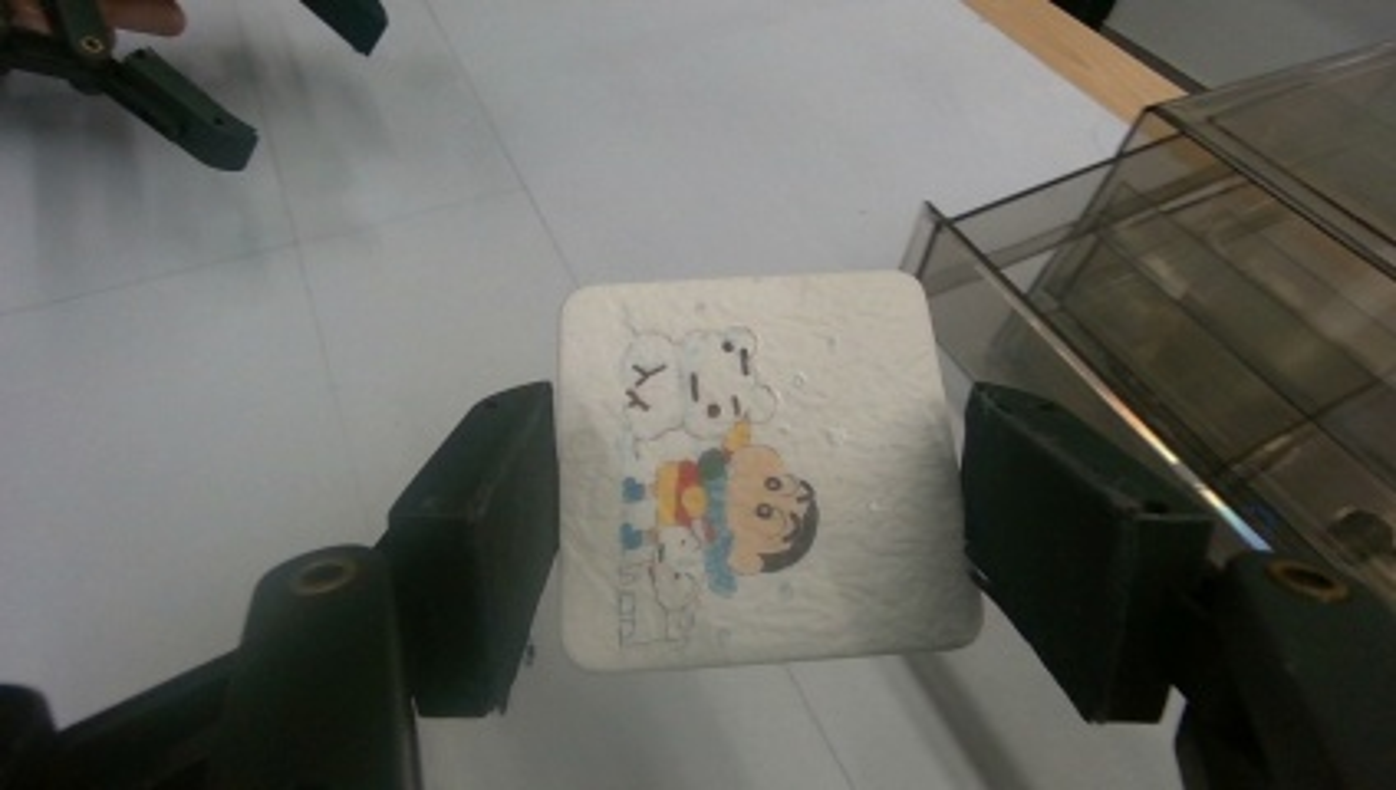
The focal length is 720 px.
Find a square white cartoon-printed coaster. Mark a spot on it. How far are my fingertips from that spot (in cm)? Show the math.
Where the fingertips would meet: pixel (753, 435), depth ≈ 11.2 cm
Square white cartoon-printed coaster: pixel (762, 521), depth ≈ 8.6 cm
Ahead = object depth - fingertip depth = 8.6 - 11.2 = -2.6 cm
Right of the fingertips ≈ -0.1 cm
Down from the fingertips ≈ 0.9 cm
Distance = sqrt(ahead^2 + right^2 + down^2) = sqrt((-2.6)^2 + (-0.1)^2 + 0.9^2) = 2.8 cm
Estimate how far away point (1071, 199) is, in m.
0.181
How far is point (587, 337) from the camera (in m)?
0.095
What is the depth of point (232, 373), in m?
0.240
